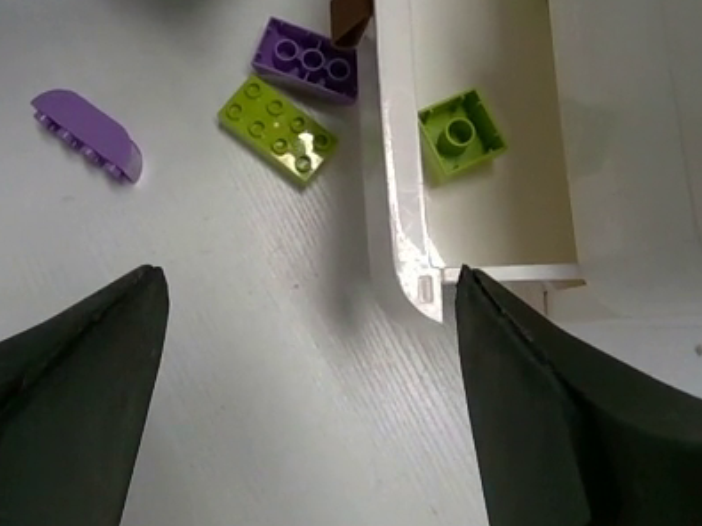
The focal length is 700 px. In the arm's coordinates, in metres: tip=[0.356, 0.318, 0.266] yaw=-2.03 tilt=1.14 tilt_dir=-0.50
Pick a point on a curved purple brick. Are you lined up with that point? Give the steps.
Curved purple brick: at (96, 130)
Where the gripper would land if it went straight down: (286, 346)
Offset right in the picture ≈ -0.105 m
Offset up in the picture ≈ 0.110 m
Picture right, in the arm's axes = (cos(yaw), sin(yaw)) = (cos(-2.03), sin(-2.03)) = (-0.443, -0.896)
Picture up, in the arm's axes = (-sin(yaw), cos(yaw)) = (0.896, -0.443)
Move = offset right * picture right + offset up * picture up = -0.105 * (-0.443, -0.896) + 0.110 * (0.896, -0.443) = (0.145, 0.045) m
Target = tip + move = (0.356, 0.318) + (0.145, 0.045) = (0.501, 0.363) m
Distance to move = sqrt(0.145^2 + 0.045^2) = 0.152 m
Lined up (within 0.02 m)? 0.152 >= 0.02, so no
